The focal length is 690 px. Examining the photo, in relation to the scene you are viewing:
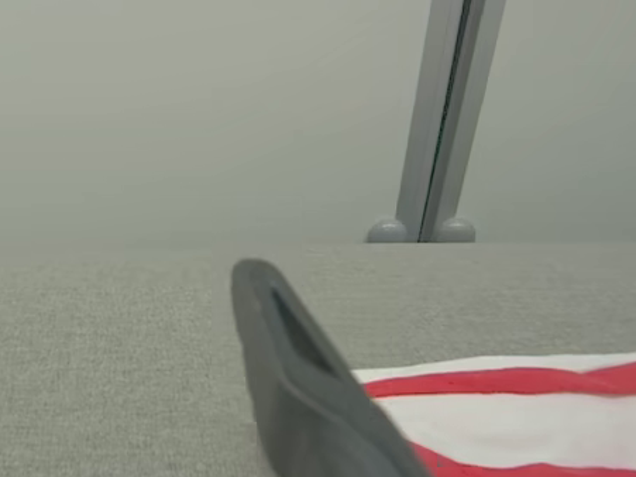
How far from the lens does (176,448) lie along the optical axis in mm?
274

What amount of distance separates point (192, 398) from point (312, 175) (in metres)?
0.47

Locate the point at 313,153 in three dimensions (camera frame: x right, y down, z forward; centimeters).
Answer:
(-0.6, -8.9, 73.9)

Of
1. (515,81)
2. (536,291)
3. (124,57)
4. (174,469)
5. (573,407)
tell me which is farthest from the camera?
(515,81)

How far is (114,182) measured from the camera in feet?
2.33

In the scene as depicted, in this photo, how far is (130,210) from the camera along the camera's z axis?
0.73 m

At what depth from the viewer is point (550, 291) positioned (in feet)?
1.39

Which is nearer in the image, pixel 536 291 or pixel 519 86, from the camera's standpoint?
pixel 536 291

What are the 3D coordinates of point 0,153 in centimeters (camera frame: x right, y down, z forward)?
(-32.5, -9.1, 67.0)

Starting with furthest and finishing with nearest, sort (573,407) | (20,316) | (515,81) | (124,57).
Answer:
(515,81) > (124,57) > (20,316) > (573,407)

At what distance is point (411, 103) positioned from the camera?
2.412 ft

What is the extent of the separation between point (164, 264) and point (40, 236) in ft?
1.21

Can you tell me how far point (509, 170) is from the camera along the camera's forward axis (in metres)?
0.80

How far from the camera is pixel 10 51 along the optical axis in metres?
0.63

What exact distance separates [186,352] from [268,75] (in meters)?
0.42

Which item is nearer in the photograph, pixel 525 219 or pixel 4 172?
pixel 4 172

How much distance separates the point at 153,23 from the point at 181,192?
180mm

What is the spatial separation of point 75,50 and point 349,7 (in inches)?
10.31

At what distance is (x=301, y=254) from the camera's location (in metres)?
0.45

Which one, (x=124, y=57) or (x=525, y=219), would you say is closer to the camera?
(x=124, y=57)

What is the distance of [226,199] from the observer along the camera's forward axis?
74.6cm

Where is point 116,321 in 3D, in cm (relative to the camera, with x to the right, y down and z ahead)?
(-10.4, 4.4, 35.3)

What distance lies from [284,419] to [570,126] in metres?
0.75
